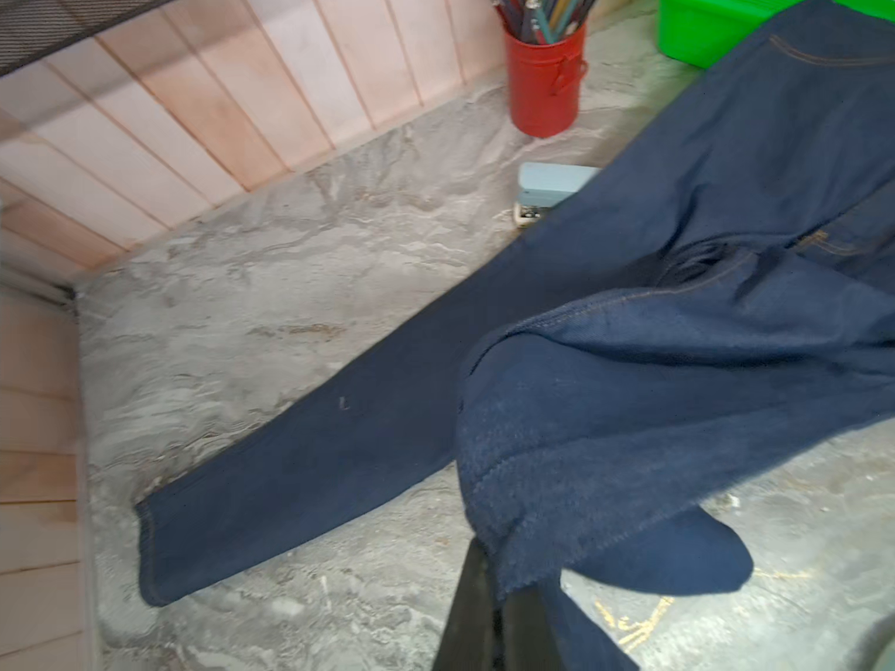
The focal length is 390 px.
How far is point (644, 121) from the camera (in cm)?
49.0
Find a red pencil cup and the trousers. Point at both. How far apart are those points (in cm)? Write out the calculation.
Red pencil cup: at (547, 69), depth ≈ 41.5 cm
Trousers: at (887, 177), depth ≈ 37.5 cm
Offset in the image plane ≈ 34.1 cm
Depth offset = 41.5 − 37.5 = 4.0 cm
Straight-line distance = √(offset in the image plane² + depth offset²) = √(34.1² + 4.0²) = 34.3 cm
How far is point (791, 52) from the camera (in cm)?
37.4
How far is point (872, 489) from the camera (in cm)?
34.4
